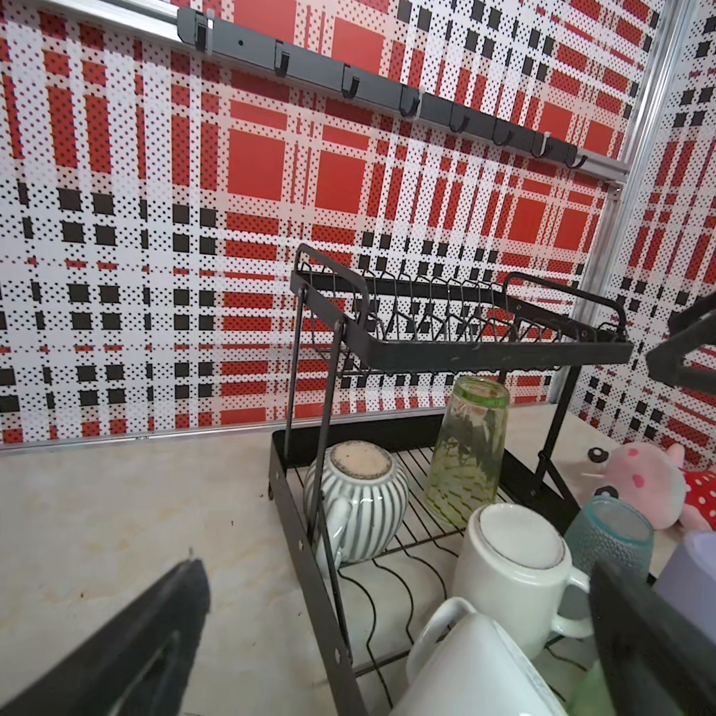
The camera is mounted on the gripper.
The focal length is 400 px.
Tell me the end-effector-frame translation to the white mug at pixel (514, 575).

right 8.6 centimeters, then down 17.7 centimeters, then forward 13.0 centimeters

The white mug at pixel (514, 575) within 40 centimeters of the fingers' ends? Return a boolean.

true

